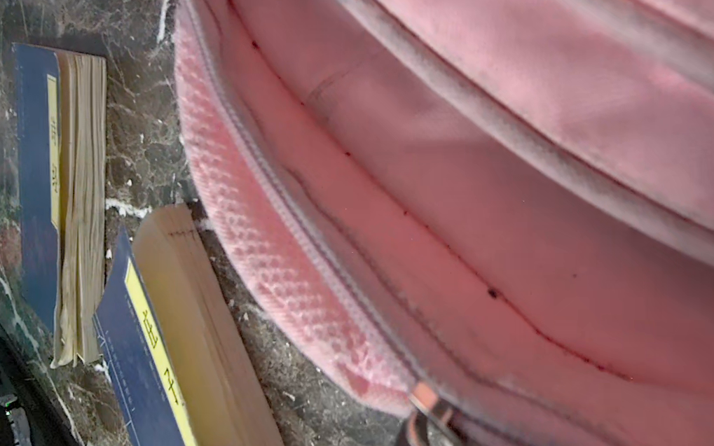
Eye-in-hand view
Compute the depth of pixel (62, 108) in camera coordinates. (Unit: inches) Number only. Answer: 12.1
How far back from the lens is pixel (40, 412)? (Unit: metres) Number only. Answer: 0.461
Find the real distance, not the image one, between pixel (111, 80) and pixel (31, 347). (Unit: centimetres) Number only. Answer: 27.0
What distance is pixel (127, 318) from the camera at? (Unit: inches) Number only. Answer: 11.5
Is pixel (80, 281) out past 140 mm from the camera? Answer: yes
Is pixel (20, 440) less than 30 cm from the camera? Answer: no
